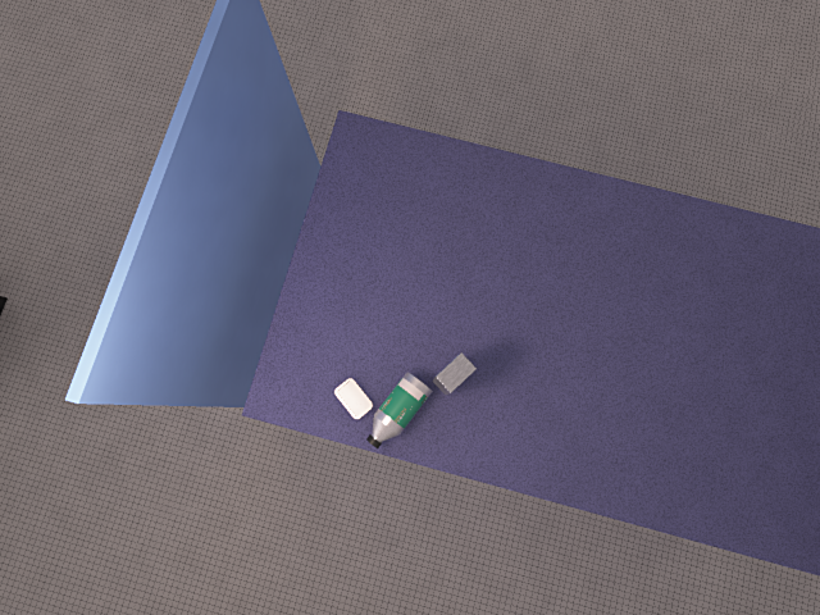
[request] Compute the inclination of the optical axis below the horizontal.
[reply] 79°
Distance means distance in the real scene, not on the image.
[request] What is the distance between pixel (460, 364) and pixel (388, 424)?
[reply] 19.5 centimetres
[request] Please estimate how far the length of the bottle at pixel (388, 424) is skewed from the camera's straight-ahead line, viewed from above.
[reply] 38°
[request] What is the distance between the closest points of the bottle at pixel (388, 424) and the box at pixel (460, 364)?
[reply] 1.6 centimetres
